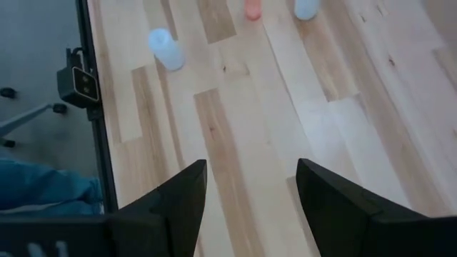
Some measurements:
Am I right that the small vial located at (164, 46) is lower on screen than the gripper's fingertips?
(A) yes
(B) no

B

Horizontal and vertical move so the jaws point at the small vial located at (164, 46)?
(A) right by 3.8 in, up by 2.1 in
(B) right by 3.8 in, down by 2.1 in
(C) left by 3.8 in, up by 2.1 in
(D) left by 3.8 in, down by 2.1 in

C

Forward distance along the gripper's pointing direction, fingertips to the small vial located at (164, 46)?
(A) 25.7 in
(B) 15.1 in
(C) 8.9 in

C

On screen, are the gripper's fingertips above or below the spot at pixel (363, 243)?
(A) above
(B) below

A

